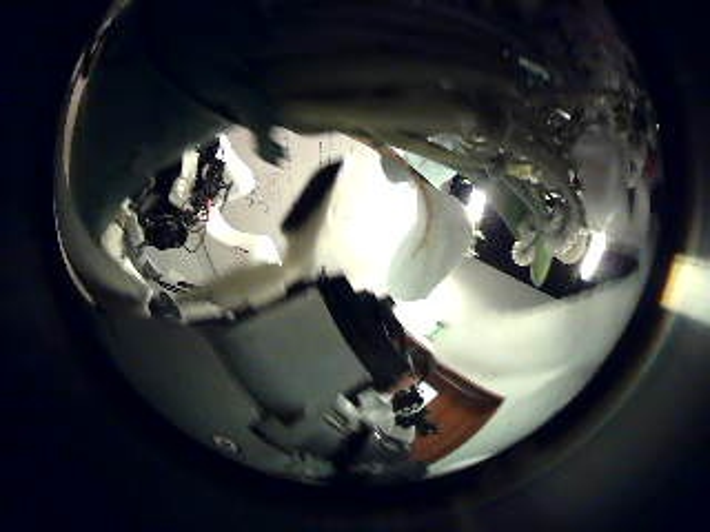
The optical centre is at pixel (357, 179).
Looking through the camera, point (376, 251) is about 65.0 inches away.
